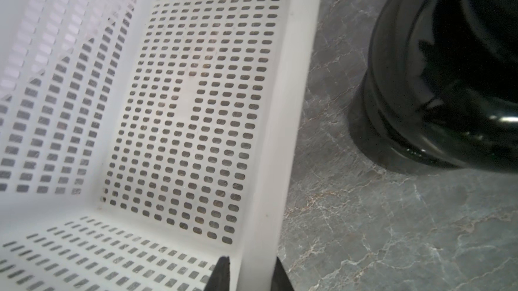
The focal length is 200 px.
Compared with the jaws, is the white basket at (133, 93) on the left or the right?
left

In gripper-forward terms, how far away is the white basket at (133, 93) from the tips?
roughly 17.0 centimetres

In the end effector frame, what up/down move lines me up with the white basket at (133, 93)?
4.8 centimetres up

